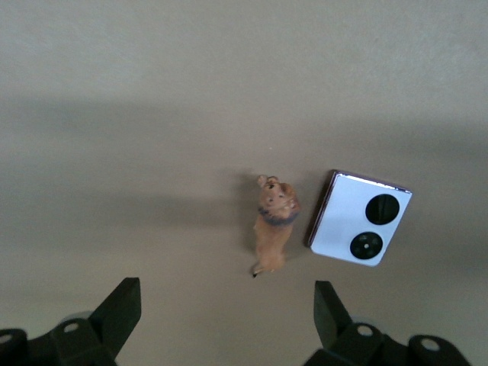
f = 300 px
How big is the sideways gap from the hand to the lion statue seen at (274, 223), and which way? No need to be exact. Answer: 3 cm to the right
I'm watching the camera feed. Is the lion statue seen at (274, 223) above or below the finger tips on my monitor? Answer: Above
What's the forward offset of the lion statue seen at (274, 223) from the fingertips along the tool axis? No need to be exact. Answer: 5 cm
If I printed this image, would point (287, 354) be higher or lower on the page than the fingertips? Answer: Lower
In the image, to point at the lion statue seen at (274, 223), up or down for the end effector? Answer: Up
